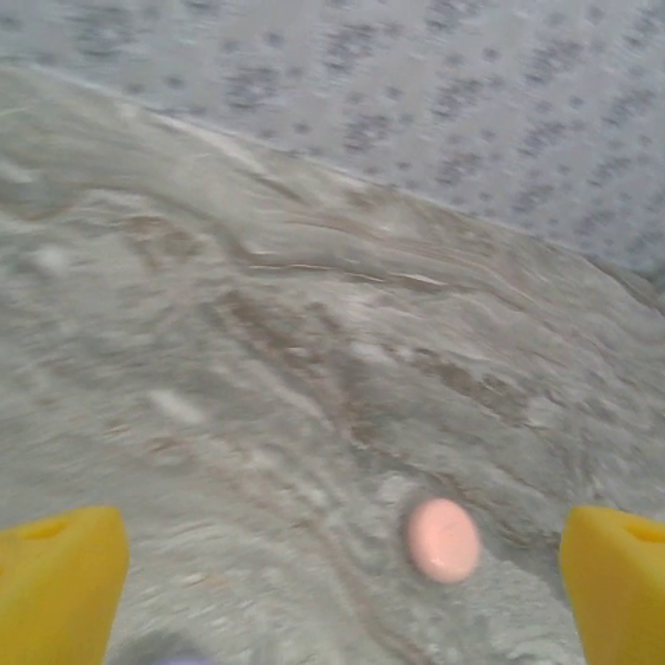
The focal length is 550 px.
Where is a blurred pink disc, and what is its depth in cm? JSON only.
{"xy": [444, 539], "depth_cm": 32.0}
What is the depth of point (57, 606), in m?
0.07
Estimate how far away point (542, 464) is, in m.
0.43
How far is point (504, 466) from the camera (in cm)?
40.9
